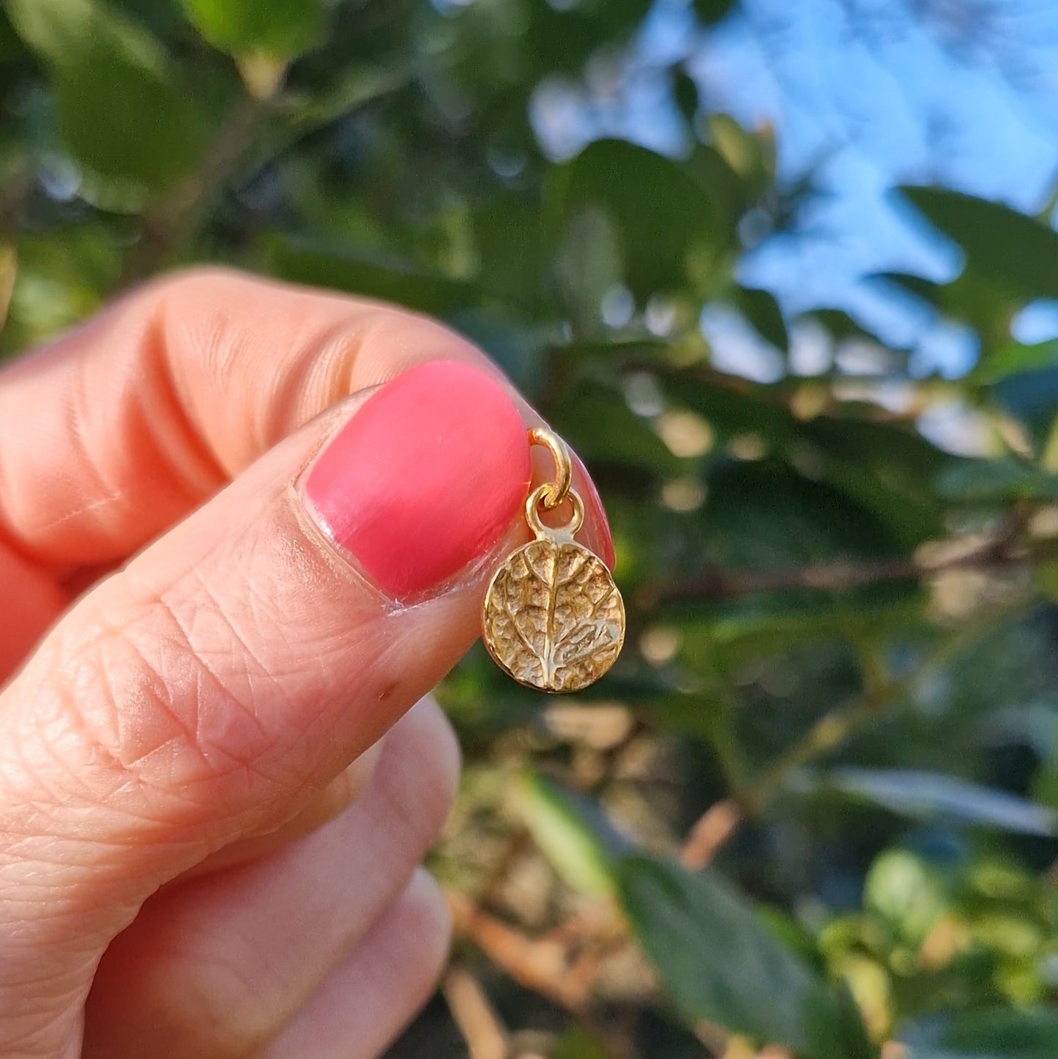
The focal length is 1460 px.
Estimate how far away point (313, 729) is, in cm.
8.8
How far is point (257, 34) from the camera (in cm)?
11.9
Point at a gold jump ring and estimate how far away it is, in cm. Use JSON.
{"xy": [560, 466], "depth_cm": 9.0}
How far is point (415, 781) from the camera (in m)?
0.13
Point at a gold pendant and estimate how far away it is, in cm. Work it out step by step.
Pixel: (554, 596)
Edge pixels: (550, 431), (554, 690)
Apparent size = sqrt((554 - 550)^2 + (690 - 431)^2) = 259 px
Real size: about 1.6 cm
Distance = focal length * real size / apparent size = 1460 * 1.6 / 259 = 9.0 cm
